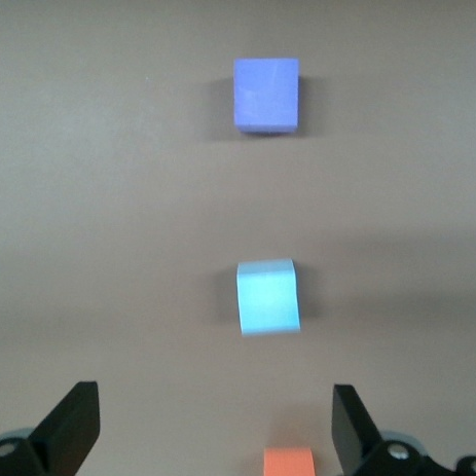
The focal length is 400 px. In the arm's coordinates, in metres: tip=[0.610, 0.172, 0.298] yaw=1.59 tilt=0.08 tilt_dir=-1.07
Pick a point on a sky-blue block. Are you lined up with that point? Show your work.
Sky-blue block: at (267, 297)
Spot straight below the gripper: (251, 260)
Error right in the picture ≈ 0.018 m
Error up in the picture ≈ -0.029 m
Picture right, in the arm's axes = (cos(yaw), sin(yaw)) = (cos(1.59), sin(1.59)) = (-0.019, 1.000)
Picture up, in the arm's axes = (-sin(yaw), cos(yaw)) = (-1.000, -0.019)
Move = error right × picture right + error up × picture up = 0.018 × (-0.019, 1.000) + (-0.029) × (-1.000, -0.019) = (0.029, 0.019) m
New position = tip + move = (0.610, 0.172) + (0.029, 0.019) = (0.639, 0.191) m
Distance to move = √(0.029² + 0.019²) = 0.035 m
Lined up (within 0.02 m)? 0.035 ≥ 0.02, so no
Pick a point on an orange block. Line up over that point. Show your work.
Orange block: at (288, 467)
Spot straight below the gripper: (251, 260)
Error right in the picture ≈ 0.042 m
Error up in the picture ≈ -0.252 m
Picture right, in the arm's axes = (cos(yaw), sin(yaw)) = (cos(1.59), sin(1.59)) = (-0.019, 1.000)
Picture up, in the arm's axes = (-sin(yaw), cos(yaw)) = (-1.000, -0.019)
Move = error right × picture right + error up × picture up = 0.042 × (-0.019, 1.000) + (-0.252) × (-1.000, -0.019) = (0.251, 0.047) m
New position = tip + move = (0.610, 0.172) + (0.251, 0.047) = (0.861, 0.219) m
Distance to move = √(0.251² + 0.047²) = 0.255 m
Already lined up (within 0.02 m)? 0.255 ≥ 0.02, so no
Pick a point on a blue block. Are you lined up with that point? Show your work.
Blue block: at (265, 81)
Spot straight below the gripper: (251, 260)
Error right in the picture ≈ 0.018 m
Error up in the picture ≈ 0.182 m
Picture right, in the arm's axes = (cos(yaw), sin(yaw)) = (cos(1.59), sin(1.59)) = (-0.019, 1.000)
Picture up, in the arm's axes = (-sin(yaw), cos(yaw)) = (-1.000, -0.019)
Move = error right × picture right + error up × picture up = 0.018 × (-0.019, 1.000) + 0.182 × (-1.000, -0.019) = (-0.182, 0.015) m
New position = tip + move = (0.610, 0.172) + (-0.182, 0.015) = (0.428, 0.187) m
Distance to move = √((-0.182)² + 0.015²) = 0.183 m
Lined up (within 0.02 m)? 0.183 ≥ 0.02, so no
